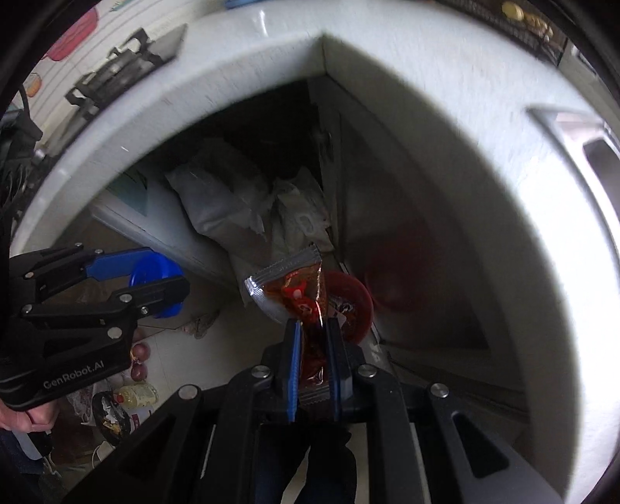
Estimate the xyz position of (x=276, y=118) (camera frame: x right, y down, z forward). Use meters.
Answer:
(-0.074, -0.302, 0.418)

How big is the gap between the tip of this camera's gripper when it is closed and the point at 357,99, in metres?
0.155

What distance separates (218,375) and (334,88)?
0.960 meters

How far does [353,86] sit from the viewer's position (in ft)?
0.413

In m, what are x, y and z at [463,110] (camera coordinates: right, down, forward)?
(0.067, -0.068, 0.071)

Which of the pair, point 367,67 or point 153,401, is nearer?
point 367,67

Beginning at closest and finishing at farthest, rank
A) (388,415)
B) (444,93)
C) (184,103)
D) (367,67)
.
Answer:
1. (388,415)
2. (444,93)
3. (367,67)
4. (184,103)

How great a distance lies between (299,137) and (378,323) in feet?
1.734

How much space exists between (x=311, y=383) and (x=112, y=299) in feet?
0.384

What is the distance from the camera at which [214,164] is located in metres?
0.442

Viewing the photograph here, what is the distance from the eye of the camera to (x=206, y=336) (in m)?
0.858

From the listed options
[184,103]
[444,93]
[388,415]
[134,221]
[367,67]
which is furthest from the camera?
[134,221]

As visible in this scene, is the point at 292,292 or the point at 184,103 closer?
the point at 292,292

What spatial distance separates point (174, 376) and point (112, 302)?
3.307 ft

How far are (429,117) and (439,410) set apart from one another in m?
0.113

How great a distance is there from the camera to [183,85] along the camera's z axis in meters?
0.133

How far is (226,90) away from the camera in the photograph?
0.515ft

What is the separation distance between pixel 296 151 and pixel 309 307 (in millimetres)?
497

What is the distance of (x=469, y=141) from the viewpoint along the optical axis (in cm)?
6.8

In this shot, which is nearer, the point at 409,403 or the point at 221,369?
the point at 409,403

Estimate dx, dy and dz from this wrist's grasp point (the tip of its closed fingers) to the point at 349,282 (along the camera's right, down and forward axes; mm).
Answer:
(100, 11, 495)

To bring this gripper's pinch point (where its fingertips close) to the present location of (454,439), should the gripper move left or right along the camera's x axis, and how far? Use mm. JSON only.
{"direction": "right", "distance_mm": 36}

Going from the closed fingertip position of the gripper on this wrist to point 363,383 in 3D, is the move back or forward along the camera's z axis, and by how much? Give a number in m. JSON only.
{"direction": "back", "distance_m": 0.059}

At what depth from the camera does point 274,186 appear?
22.10 inches

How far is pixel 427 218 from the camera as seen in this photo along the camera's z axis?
13.7 cm

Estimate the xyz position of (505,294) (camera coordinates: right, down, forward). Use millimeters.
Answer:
(84, 13, 76)

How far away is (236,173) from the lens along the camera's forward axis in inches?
18.78
